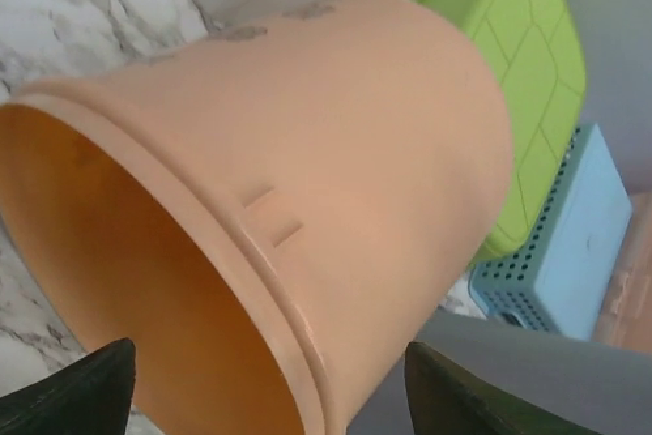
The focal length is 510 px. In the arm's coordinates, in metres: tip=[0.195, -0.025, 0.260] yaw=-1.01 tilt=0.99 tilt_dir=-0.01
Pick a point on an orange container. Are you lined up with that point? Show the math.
Orange container: pixel (259, 204)
Spot straight below the gripper: (57, 291)
Error right in the image ≈ 0.019 m
Error up in the image ≈ 0.044 m
Image right, in the arm's axes = (cos(yaw), sin(yaw)) = (cos(-1.01), sin(-1.01)) = (0.532, -0.847)
Image up, in the arm's axes = (-sin(yaw), cos(yaw)) = (0.847, 0.532)
Move = error right × image right + error up × image up = 0.019 × (0.532, -0.847) + 0.044 × (0.847, 0.532) = (0.047, 0.007) m
Target = tip + move = (0.195, -0.025) + (0.047, 0.007) = (0.242, -0.018) m
Distance to move = √(0.047² + 0.007²) = 0.048 m
Lined up (within 0.02 m)? 0.048 ≥ 0.02, so no
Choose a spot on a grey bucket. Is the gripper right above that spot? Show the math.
Grey bucket: pixel (614, 391)
Spot straight below the gripper: (57, 291)
Error right in the image ≈ 0.335 m
Error up in the image ≈ -0.082 m
Image right, in the arm's axes = (cos(yaw), sin(yaw)) = (cos(-1.01), sin(-1.01)) = (0.532, -0.847)
Image up, in the arm's axes = (-sin(yaw), cos(yaw)) = (0.847, 0.532)
Move = error right × image right + error up × image up = 0.335 × (0.532, -0.847) + (-0.082) × (0.847, 0.532) = (0.109, -0.327) m
Target = tip + move = (0.195, -0.025) + (0.109, -0.327) = (0.304, -0.352) m
Distance to move = √(0.109² + (-0.327)²) = 0.345 m
Lined up (within 0.02 m)? 0.345 ≥ 0.02, so no
